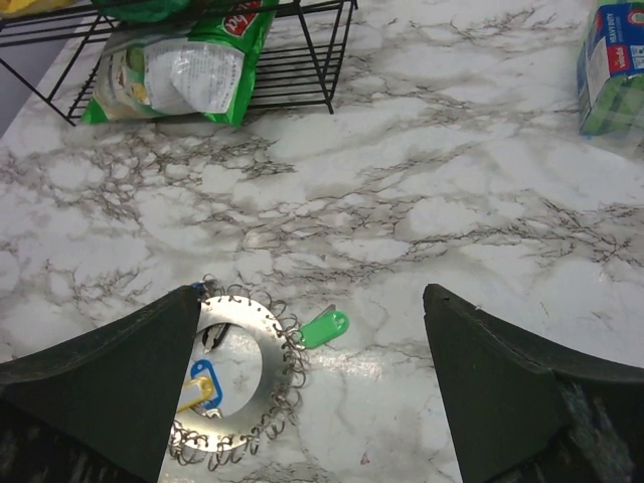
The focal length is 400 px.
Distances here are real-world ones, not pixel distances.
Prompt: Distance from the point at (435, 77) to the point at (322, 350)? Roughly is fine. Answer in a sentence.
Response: I'd say 34 cm.

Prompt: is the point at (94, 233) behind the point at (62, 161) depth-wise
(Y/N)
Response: N

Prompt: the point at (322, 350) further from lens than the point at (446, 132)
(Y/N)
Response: N

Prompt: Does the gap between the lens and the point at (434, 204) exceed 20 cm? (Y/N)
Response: Y

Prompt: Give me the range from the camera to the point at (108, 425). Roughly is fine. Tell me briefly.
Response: Close to 9 cm.

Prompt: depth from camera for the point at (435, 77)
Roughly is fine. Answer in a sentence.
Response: The depth is 47 cm.

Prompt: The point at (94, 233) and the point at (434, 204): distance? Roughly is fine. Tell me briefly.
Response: Roughly 42 cm.

